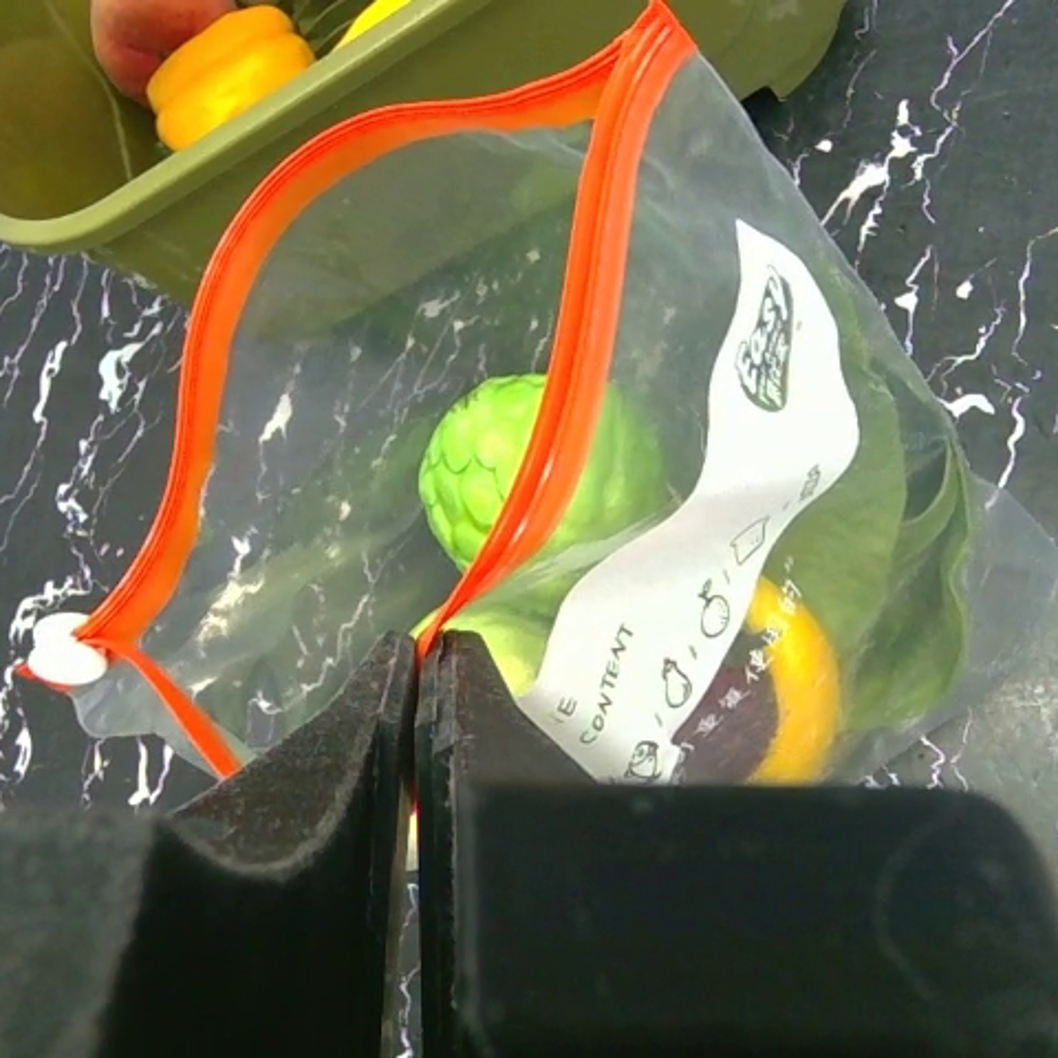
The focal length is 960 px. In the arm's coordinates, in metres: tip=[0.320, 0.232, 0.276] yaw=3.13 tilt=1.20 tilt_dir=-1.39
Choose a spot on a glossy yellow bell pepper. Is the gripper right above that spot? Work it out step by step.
Glossy yellow bell pepper: pixel (243, 56)
Where the gripper would land: (727, 742)
Offset right in the picture ≈ -0.184 m
Offset up in the picture ≈ 0.319 m
Picture right, in the arm's axes = (cos(yaw), sin(yaw)) = (cos(3.13), sin(3.13)) = (-1.000, 0.012)
Picture up, in the arm's axes = (-sin(yaw), cos(yaw)) = (-0.012, -1.000)
Move = offset right × picture right + offset up × picture up = -0.184 × (-1.000, 0.012) + 0.319 × (-0.012, -1.000) = (0.180, -0.321) m
Target = tip + move = (0.320, 0.232) + (0.180, -0.321) = (0.500, -0.089) m
Distance to move = √(0.180² + (-0.321)²) = 0.368 m
Lined up (within 0.02 m)? 0.368 ≥ 0.02, so no
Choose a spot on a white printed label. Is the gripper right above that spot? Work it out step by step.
White printed label: pixel (646, 627)
Where the gripper would land: (727, 742)
Offset right in the picture ≈ 0.031 m (measured in the arm's xy plane; from this camera angle, the point appears left of the landing spot)
Offset up in the picture ≈ 0.004 m
Picture right, in the arm's axes = (cos(yaw), sin(yaw)) = (cos(3.13), sin(3.13)) = (-1.000, 0.012)
Picture up, in the arm's axes = (-sin(yaw), cos(yaw)) = (-0.012, -1.000)
Move = offset right × picture right + offset up × picture up = 0.031 × (-1.000, 0.012) + 0.004 × (-0.012, -1.000) = (-0.031, -0.004) m
Target = tip + move = (0.320, 0.232) + (-0.031, -0.004) = (0.289, 0.228) m
Distance to move = √((-0.031)² + (-0.004)²) = 0.031 m
Lined up (within 0.02 m)? 0.031 ≥ 0.02, so no
